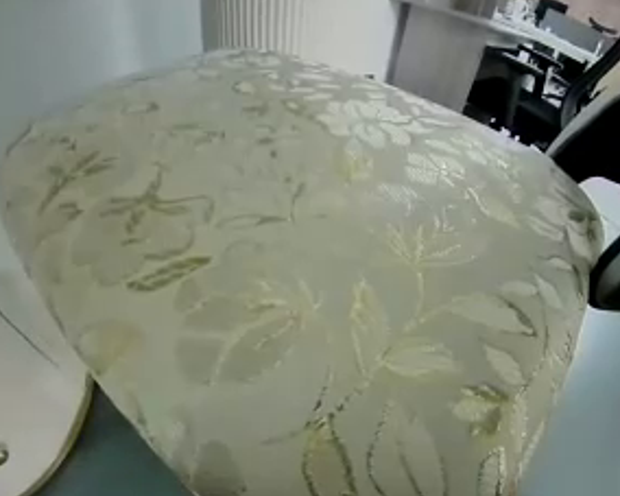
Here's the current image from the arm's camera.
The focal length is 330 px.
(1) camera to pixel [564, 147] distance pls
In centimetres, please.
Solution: The estimated depth of pixel [564, 147] from the camera is 17.8 cm.
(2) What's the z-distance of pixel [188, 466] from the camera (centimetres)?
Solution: Relative to the camera, pixel [188, 466] sits at a depth of 8.0 cm.
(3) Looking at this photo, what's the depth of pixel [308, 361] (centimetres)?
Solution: Pixel [308, 361] has a depth from the camera of 9.1 cm.
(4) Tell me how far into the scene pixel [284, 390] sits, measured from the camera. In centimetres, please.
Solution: Measured from the camera, pixel [284, 390] is 8.6 cm away.
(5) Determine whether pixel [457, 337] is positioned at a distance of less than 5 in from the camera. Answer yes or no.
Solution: yes
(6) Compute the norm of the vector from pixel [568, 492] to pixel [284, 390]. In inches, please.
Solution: Measured point to point, pixel [568, 492] and pixel [284, 390] are 23.3 in apart.
